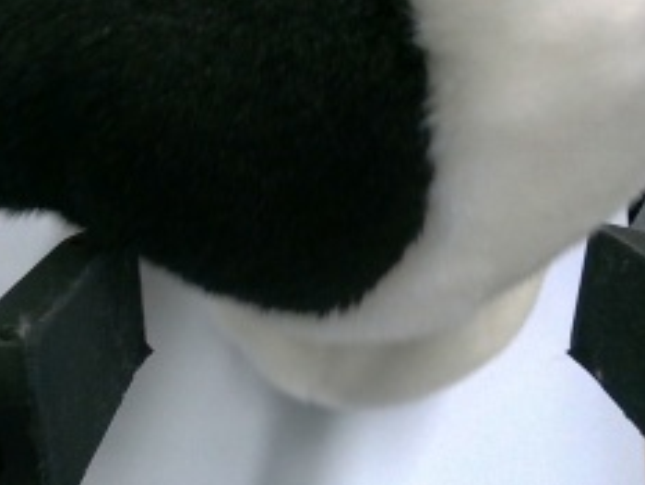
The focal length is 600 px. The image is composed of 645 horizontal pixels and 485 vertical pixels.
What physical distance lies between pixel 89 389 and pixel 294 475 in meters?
0.143

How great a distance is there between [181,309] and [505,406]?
129mm

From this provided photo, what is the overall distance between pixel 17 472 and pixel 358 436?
6.37 inches

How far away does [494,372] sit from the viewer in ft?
0.781

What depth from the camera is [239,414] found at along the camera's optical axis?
0.216 meters

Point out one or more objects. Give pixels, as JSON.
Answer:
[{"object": "panda", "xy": [275, 109]}]

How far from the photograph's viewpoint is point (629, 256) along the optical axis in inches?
3.59

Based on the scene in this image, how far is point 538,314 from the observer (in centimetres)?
25.4

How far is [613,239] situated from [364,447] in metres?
0.146

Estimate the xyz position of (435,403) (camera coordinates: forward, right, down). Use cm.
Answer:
(22.9, 4.2, 6.0)

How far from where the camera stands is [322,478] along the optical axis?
210 mm

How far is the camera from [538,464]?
0.224m

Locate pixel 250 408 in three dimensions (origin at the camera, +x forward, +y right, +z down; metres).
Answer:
(0.218, -0.026, 0.059)

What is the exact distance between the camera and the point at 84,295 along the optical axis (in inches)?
3.10

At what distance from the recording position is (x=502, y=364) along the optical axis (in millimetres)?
240
